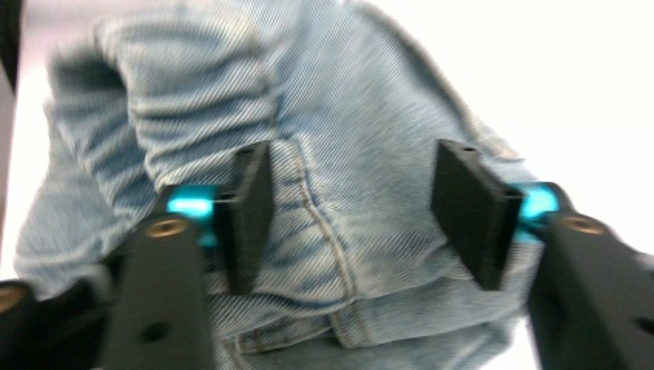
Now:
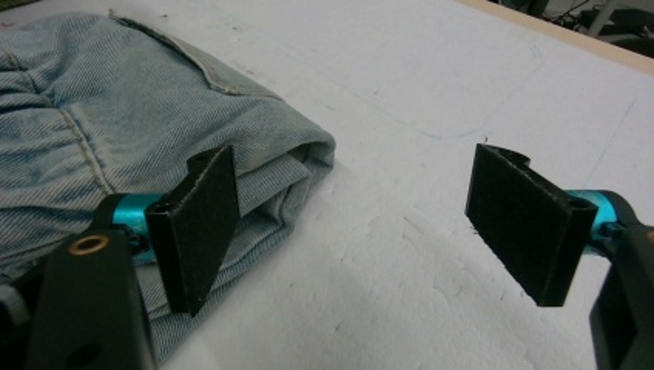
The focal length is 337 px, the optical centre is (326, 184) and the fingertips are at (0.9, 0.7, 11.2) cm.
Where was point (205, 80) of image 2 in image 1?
[463, 133]
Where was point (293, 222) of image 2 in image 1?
[511, 339]
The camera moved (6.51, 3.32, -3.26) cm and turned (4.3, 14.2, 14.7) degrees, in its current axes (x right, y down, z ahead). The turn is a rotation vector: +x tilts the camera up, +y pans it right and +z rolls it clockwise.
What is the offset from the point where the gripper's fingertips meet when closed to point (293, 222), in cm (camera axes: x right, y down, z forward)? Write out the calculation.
Match in image 1: (511, 339)
Lens distortion: small
Without the rotation = (511, 339) rotated by (-4.3, -14.2, -14.7) degrees = (451, 313)
Shift in x = 451 - 293 = 158 px
Pixels from centre = 451 - 326 = 125 px
Depth = (focal length × move right - pixels from centre × move ahead) / shift = (337 × 6.51 - 125 × (-3.26)) / 158 = (2193.87 - (-407.5)) / 158 = 2601.37 / 158 = 16.5 cm
Right of the camera = (x - centre x) × depth / focal length = (293 - 326) × 16.5 / 337 = -1.6 cm
Down from the camera = (y - centre y) × depth / focal length = (222 - 184) × 16.5 / 337 = 1.9 cm
From the fingertips = (right, down, depth) - fingertips = (-1.6, 1.9, 16.5) - (0.9, 0.7, 11.2) = (-2.5, 1.2, 5.3) cm
If I closed now, would that point be between the fingertips? no
